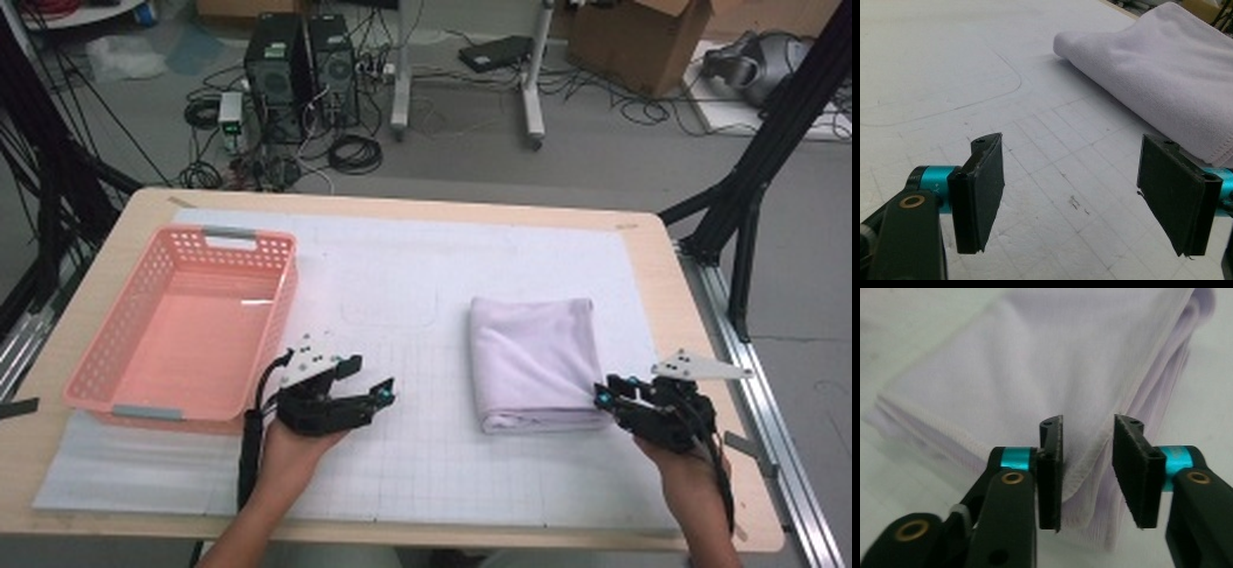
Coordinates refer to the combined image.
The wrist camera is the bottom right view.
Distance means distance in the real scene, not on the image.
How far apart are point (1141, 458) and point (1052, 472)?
0.089 feet

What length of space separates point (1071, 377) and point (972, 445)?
0.073 meters

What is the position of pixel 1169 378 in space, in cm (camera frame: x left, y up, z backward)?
(-9.6, 3.8, -19.0)

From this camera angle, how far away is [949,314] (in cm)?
29.9

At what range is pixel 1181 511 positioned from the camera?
64mm

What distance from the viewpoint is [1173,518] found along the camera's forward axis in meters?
0.070

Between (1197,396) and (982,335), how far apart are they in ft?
0.564

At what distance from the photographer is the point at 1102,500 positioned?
13.3cm

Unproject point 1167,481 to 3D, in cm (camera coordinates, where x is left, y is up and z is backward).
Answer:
(-3.6, -1.6, -7.3)

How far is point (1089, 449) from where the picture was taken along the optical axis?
10.7 centimetres

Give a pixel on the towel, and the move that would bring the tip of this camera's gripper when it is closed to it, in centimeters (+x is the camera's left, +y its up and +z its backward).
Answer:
(1049, 376), offset (1.4, 4.0, -5.5)

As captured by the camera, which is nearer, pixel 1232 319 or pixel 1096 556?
pixel 1096 556

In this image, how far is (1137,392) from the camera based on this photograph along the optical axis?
0.129 m

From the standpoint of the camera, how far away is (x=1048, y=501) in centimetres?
7.5

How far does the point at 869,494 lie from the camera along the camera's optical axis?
181mm

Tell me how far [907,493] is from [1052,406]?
0.380 ft

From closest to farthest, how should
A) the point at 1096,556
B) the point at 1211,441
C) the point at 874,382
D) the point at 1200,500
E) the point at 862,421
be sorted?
the point at 1200,500 < the point at 1096,556 < the point at 1211,441 < the point at 862,421 < the point at 874,382

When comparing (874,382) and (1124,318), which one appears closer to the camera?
(1124,318)
